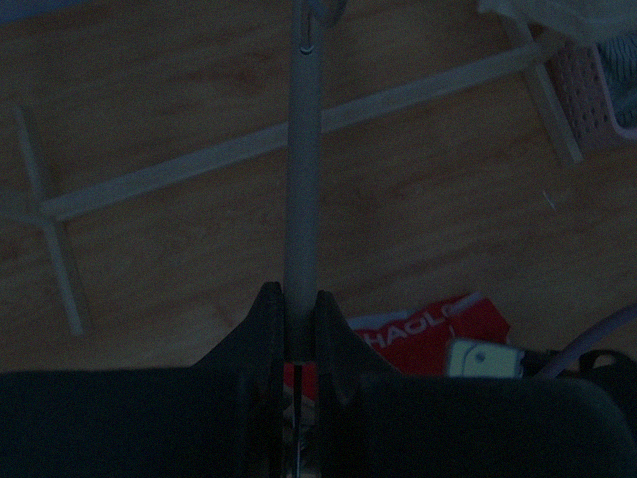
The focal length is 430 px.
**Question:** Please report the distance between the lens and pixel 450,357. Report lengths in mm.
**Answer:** Its depth is about 312 mm.

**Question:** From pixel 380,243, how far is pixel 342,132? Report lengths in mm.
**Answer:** roughly 139 mm

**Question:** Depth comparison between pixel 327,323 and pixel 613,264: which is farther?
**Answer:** It's pixel 613,264.

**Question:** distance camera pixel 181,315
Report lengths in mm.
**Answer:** Estimated at 474 mm.

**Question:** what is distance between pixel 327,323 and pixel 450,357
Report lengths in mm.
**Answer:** The distance is about 233 mm.

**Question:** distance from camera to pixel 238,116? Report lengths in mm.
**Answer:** 510 mm from the camera.

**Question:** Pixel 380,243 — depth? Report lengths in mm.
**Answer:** About 496 mm.

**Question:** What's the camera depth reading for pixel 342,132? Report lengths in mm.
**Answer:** Close to 513 mm.

